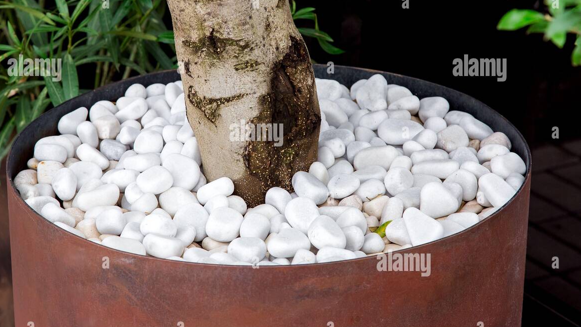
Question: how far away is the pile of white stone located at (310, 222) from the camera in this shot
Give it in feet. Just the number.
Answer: 4

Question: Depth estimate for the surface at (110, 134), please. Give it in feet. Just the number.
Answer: 5

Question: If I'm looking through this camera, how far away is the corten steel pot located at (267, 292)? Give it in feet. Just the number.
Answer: 4

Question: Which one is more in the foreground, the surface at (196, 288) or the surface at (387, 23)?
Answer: surface at (196, 288)

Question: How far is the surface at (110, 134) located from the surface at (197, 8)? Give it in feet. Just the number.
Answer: 1

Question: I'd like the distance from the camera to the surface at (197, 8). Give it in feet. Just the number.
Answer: 4

